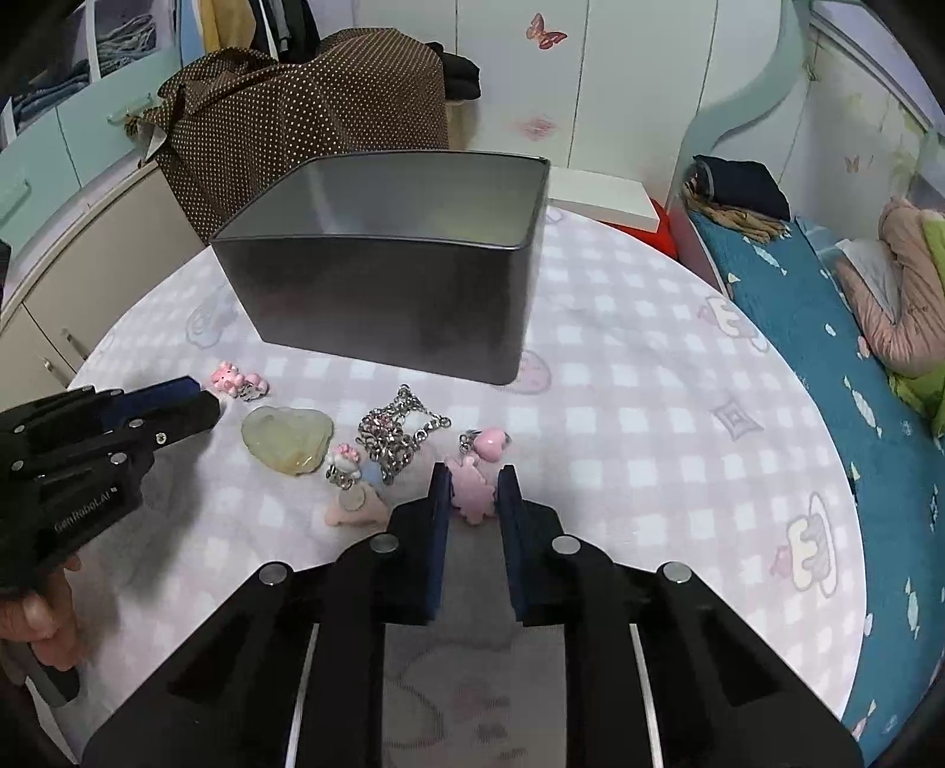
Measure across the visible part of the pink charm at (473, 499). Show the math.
Physical span ≈ 2.6 cm
Endpoints: (466, 455), (477, 524)
Span in the image = sqrt((477 - 466)^2 + (524 - 455)^2) = 70 px
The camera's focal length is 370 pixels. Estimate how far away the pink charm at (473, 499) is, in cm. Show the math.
Depth = focal length * physical span / span in the image = 370 * 2.6 / 70 = 13.7 cm
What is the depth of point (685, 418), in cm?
14.3
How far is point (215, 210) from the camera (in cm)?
61.3
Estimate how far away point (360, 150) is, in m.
0.518
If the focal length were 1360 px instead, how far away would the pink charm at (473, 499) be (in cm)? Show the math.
Depth = focal length * physical span / span in the image = 1360 * 2.6 / 70 = 50.5 cm
